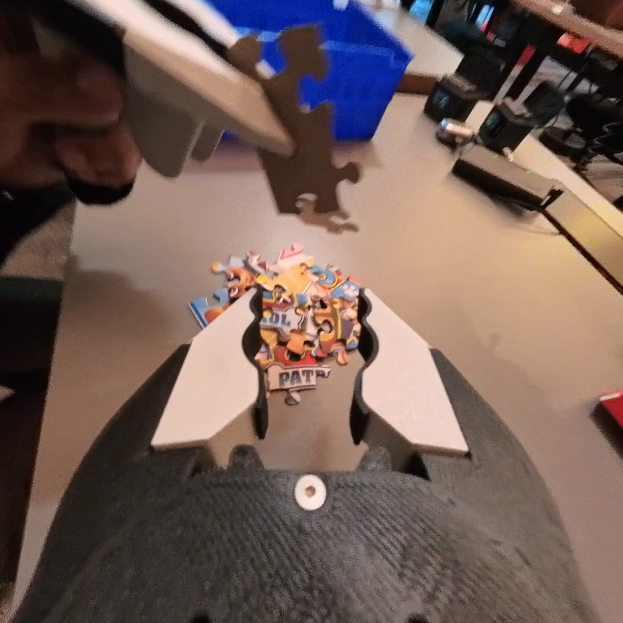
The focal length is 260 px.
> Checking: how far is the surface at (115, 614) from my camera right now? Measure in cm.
3.7 centimeters
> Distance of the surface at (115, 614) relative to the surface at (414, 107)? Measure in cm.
67.6 centimeters
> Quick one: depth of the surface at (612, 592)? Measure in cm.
16.6 centimeters
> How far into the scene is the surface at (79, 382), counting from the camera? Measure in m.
0.176 meters
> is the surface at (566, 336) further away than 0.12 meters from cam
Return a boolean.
true
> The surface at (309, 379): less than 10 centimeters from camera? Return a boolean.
false
